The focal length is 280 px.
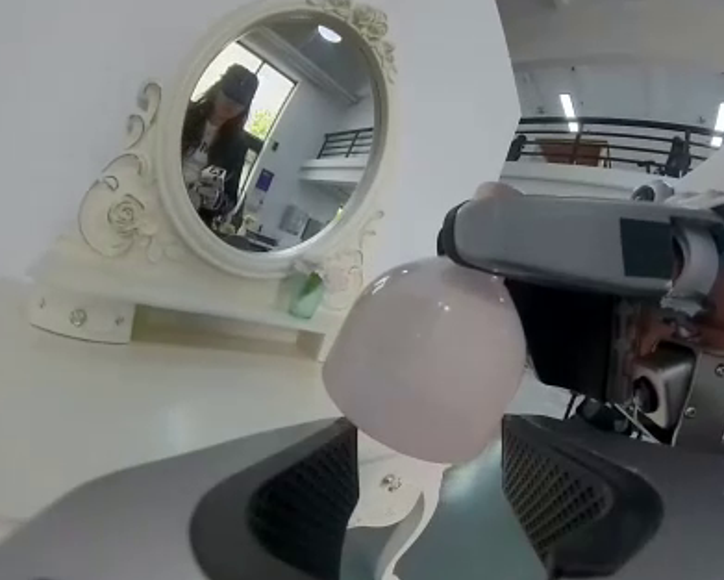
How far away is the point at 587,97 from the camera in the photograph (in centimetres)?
303.9

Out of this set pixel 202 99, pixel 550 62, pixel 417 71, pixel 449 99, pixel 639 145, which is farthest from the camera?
pixel 550 62

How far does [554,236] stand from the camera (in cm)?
7.0

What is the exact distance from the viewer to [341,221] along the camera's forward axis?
71.0 cm

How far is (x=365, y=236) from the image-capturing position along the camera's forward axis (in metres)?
0.75

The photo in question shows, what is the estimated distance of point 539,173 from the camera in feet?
8.21

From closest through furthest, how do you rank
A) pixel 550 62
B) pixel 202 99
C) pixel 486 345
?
pixel 486 345, pixel 202 99, pixel 550 62

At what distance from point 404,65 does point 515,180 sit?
2764mm

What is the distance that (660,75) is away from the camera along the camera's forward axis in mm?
1857

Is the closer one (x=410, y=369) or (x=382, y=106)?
(x=410, y=369)

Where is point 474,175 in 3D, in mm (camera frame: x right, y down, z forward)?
(431, -462, 989)

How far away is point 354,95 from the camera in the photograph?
638 mm

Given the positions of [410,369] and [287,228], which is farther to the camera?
[287,228]

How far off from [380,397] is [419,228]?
0.84m

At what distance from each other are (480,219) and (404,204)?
0.75 m

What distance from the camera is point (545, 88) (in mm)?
3417

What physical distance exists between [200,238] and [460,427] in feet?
1.89

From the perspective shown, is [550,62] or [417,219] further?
[550,62]

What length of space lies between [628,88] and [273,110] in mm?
5287

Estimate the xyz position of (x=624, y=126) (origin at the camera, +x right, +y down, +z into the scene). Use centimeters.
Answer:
(292.3, -195.2, 200.2)

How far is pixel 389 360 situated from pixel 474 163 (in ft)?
3.62

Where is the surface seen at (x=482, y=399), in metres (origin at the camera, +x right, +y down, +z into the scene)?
(0.037, 0.036, 0.081)

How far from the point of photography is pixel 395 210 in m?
0.78
